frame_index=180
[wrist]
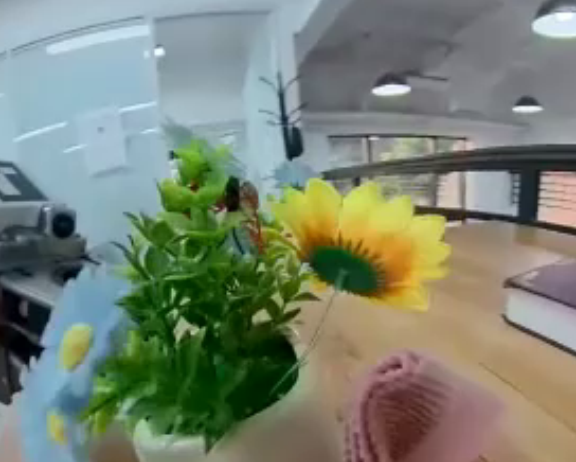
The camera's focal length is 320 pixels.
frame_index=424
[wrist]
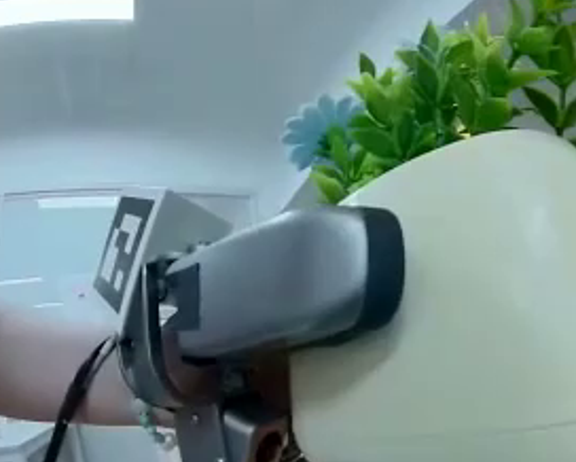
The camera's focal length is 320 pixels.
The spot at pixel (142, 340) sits 0.139 meters from the camera.
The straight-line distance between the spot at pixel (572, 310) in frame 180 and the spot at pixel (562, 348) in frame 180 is 0.042 meters.
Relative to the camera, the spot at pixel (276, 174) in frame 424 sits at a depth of 3.011 meters.
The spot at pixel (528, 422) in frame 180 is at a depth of 0.140 meters.
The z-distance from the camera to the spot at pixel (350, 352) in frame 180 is 0.275 meters.
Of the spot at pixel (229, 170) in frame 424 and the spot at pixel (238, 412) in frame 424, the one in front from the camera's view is the spot at pixel (238, 412) in frame 424.
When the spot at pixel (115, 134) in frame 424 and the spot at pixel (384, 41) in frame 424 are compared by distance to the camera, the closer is the spot at pixel (384, 41) in frame 424.
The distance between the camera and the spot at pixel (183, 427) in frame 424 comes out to 0.142 meters.
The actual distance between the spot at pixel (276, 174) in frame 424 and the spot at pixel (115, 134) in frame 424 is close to 1.373 meters.
